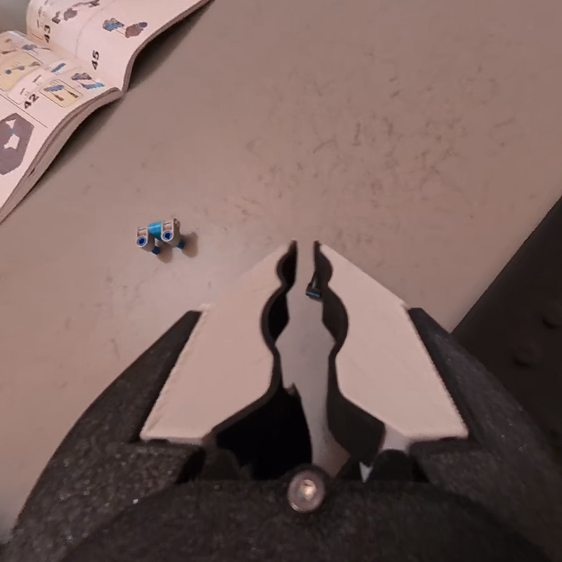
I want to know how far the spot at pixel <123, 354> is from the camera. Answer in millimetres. 198 mm.
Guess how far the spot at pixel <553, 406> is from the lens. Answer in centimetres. 12.3 cm.
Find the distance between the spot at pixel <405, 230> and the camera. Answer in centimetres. 17.9 cm.
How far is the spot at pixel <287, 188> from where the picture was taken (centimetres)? 20.5 cm.
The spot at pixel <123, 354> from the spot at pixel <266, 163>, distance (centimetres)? 14.3 cm.
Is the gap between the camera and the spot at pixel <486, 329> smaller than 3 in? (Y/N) N.
